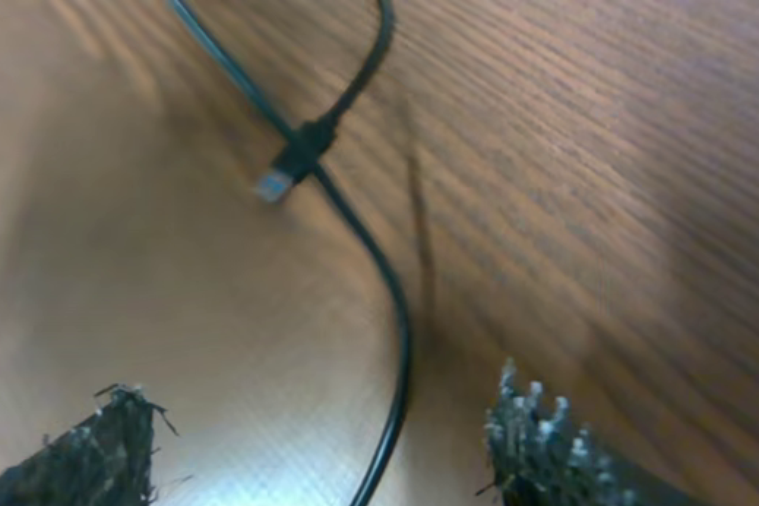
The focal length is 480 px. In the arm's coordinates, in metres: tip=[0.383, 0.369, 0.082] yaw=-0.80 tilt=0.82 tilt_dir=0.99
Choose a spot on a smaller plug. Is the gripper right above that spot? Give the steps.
Smaller plug: at (293, 167)
Going straight down, the gripper lands at: (365, 439)
Offset right in the image ≈ -0.027 m
Offset up in the image ≈ 0.114 m
Image right, in the arm's axes = (cos(yaw), sin(yaw)) = (cos(-0.80), sin(-0.80)) = (0.697, -0.717)
Image up, in the arm's axes = (-sin(yaw), cos(yaw)) = (0.717, 0.697)
Move = offset right * image right + offset up * image up = -0.027 * (0.697, -0.717) + 0.114 * (0.717, 0.697) = (0.063, 0.099) m
New position = tip + move = (0.383, 0.369) + (0.063, 0.099) = (0.446, 0.468) m
Length of the move = sqrt(0.063^2 + 0.099^2) = 0.117 m
Lined up (within 0.02 m)? 0.117 >= 0.02, so no
